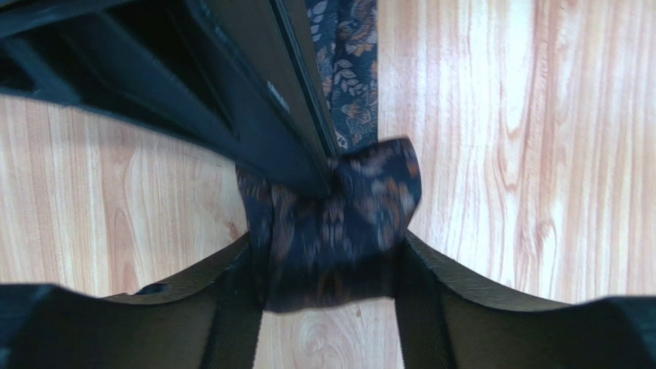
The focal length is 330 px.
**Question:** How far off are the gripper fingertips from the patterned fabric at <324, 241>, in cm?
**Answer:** The patterned fabric at <324, 241> is 3.5 centimetres away.

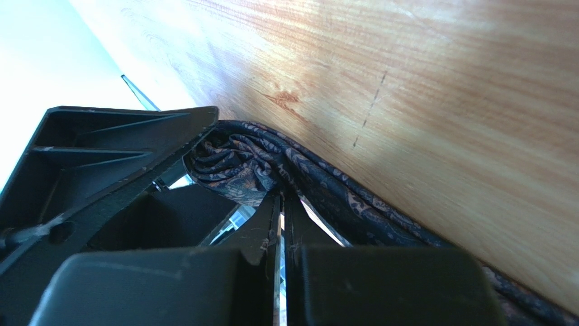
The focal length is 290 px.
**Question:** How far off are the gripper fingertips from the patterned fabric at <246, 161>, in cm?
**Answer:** The patterned fabric at <246, 161> is 2.7 centimetres away.

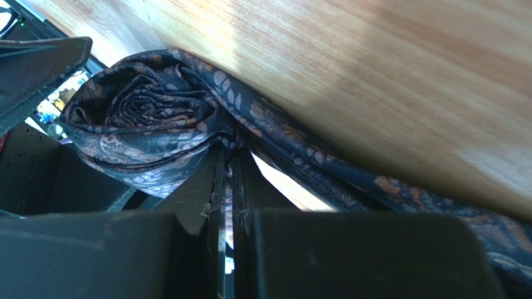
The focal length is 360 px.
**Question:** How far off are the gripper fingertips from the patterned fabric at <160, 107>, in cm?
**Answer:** The patterned fabric at <160, 107> is 3.6 centimetres away.

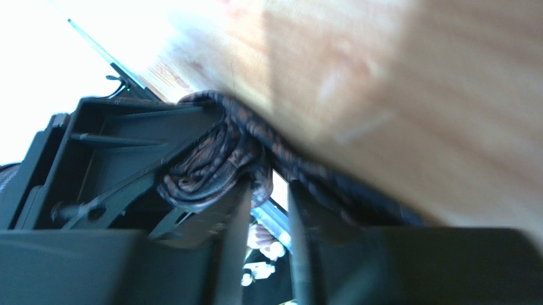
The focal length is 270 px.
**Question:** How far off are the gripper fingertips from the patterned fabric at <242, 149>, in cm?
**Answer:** The patterned fabric at <242, 149> is 2.6 centimetres away.

